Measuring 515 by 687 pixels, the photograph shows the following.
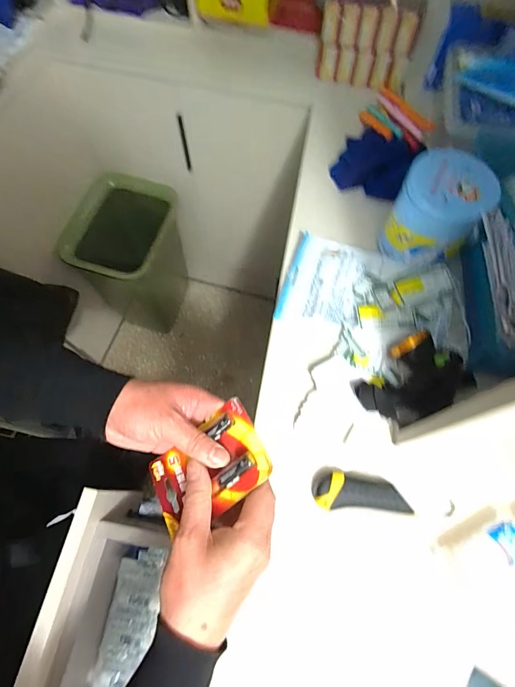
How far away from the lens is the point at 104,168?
3.053 ft

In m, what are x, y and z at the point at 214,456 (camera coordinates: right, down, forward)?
(-0.039, 0.100, 0.308)

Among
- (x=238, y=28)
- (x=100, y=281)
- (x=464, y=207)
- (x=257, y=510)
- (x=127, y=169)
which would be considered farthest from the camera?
(x=100, y=281)

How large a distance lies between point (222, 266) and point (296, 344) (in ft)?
3.041

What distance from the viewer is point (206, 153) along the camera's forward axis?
2.905 feet

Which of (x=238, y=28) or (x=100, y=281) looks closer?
(x=238, y=28)

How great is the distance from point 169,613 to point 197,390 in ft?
0.552

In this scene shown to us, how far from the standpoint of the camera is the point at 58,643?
375mm

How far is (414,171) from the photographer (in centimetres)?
43.8

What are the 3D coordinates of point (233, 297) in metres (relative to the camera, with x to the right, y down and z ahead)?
(-0.098, -0.190, 1.440)

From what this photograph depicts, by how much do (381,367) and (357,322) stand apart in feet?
0.220

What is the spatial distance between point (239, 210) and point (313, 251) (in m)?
0.624

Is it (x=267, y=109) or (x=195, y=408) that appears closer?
(x=195, y=408)

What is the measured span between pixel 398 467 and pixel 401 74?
743mm

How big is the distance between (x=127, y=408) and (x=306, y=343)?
0.825 feet

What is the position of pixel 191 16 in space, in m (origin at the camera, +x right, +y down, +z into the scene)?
(-0.135, -0.669, 0.714)

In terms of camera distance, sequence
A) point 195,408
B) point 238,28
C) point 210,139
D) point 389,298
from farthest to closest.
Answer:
point 210,139, point 238,28, point 389,298, point 195,408

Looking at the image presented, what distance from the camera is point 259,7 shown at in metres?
0.696

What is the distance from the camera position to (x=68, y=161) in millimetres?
866

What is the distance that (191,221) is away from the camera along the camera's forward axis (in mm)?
1128

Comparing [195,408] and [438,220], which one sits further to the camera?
[438,220]

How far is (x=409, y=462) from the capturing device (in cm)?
40.3

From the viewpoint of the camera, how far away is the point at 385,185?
0.557 m
